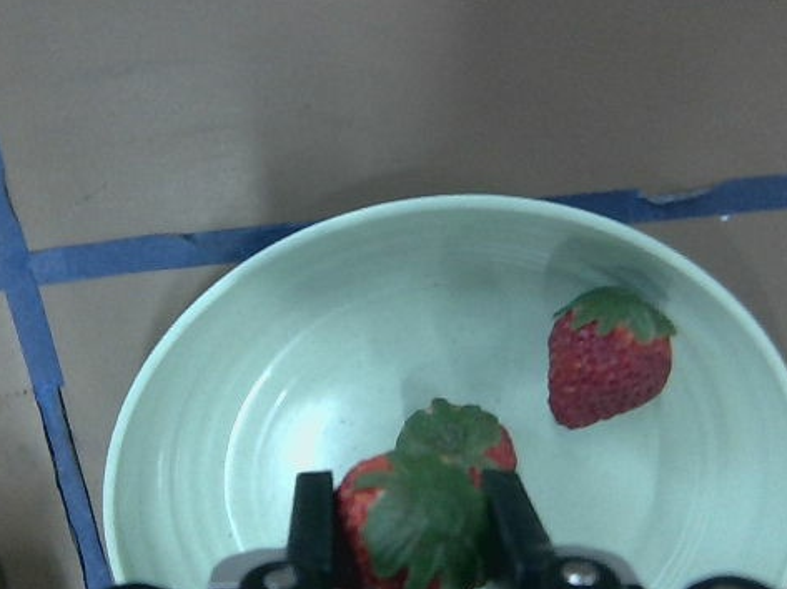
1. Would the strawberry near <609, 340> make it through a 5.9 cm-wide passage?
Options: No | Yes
Yes
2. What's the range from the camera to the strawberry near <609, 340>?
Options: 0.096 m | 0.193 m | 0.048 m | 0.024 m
0.193 m
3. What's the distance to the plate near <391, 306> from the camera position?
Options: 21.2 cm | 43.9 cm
21.2 cm
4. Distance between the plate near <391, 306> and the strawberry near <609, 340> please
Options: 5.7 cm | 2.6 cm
5.7 cm
